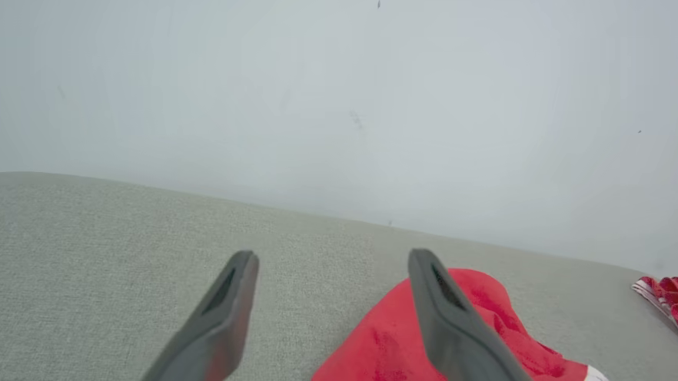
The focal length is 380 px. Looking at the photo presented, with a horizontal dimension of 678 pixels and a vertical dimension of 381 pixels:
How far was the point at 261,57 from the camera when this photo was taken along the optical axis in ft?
1.825

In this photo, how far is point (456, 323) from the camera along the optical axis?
7.6 centimetres

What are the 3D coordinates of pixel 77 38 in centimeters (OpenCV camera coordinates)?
(-34.8, -20.4, 50.0)

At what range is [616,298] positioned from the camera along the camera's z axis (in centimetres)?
49.6

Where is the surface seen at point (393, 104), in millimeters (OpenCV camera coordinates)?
(87, -136, 623)

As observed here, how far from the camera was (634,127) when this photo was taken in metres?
0.731

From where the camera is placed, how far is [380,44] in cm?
58.1

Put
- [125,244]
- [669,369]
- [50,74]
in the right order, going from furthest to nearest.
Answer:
[50,74]
[669,369]
[125,244]

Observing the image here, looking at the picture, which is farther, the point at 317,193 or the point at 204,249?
the point at 317,193

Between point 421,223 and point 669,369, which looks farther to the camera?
point 421,223

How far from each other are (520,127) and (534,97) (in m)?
0.053

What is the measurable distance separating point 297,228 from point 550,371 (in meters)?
0.272

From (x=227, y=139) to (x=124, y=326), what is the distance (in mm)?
397

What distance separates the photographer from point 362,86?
60.1 centimetres

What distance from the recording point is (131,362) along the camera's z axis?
215 millimetres

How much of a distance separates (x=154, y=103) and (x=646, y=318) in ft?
2.401

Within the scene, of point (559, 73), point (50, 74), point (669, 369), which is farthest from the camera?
point (559, 73)

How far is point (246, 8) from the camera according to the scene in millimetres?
528

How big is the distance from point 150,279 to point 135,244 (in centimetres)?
5.0

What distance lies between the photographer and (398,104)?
24.60 inches

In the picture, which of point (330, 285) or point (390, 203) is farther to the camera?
point (390, 203)

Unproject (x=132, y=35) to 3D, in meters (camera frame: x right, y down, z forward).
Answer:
(-0.278, -0.209, 0.513)

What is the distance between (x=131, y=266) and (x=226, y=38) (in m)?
0.369
